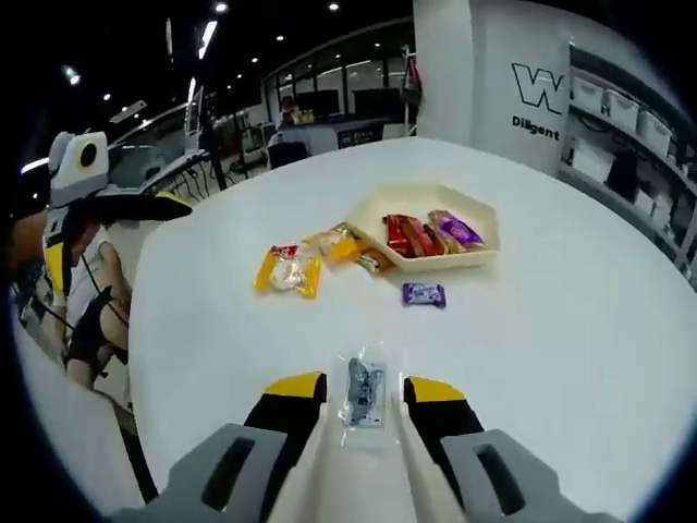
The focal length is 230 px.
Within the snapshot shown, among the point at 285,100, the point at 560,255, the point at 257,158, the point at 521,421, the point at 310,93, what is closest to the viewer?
the point at 521,421

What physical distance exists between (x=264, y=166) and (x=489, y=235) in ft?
14.030

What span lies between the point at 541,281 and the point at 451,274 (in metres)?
0.129

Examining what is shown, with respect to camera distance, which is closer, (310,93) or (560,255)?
(560,255)

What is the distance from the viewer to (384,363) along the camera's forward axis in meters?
0.177

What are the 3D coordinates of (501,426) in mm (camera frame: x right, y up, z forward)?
(106, -118, 122)

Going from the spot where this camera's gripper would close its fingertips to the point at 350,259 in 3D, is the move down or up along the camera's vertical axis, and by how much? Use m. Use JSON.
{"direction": "up", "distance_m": 0.070}

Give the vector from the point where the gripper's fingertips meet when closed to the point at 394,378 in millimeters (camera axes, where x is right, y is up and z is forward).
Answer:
(14, -28, 39)

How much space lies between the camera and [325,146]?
208.0 centimetres

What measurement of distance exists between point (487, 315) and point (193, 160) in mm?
891

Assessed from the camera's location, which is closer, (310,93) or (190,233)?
(190,233)

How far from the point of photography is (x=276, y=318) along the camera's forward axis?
217 mm

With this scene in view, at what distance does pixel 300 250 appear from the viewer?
0.925 ft

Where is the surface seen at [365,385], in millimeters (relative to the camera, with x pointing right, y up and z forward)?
(2, -86, 161)

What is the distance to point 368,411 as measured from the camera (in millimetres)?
147

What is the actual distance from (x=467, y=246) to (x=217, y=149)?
95.8 cm

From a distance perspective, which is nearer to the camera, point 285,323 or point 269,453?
point 269,453

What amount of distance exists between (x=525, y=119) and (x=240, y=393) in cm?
277.8

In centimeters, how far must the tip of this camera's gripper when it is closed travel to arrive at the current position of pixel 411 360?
6.1

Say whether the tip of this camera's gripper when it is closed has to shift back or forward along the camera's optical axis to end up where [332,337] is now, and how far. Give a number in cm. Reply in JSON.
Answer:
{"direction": "forward", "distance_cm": 7.2}

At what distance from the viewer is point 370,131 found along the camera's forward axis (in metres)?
2.086

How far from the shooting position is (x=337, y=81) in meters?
3.192

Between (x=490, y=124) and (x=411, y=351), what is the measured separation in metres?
2.695

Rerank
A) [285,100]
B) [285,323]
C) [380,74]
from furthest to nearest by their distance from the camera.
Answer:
[380,74]
[285,100]
[285,323]

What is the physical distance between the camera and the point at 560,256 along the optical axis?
0.863ft

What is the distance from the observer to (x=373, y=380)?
0.538ft

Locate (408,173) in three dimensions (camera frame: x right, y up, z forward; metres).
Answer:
(0.114, 0.241, 0.520)
